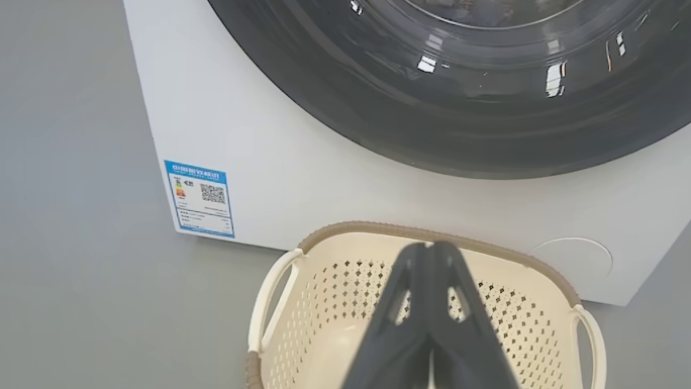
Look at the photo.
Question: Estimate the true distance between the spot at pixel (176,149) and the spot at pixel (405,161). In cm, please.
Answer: 25 cm

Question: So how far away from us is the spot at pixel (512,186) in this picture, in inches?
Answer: 20 in

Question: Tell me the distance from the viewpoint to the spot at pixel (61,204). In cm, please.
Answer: 70 cm

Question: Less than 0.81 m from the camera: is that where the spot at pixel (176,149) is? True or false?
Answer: true

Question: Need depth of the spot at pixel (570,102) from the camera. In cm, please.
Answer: 40 cm

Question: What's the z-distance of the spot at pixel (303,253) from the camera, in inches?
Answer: 19 in

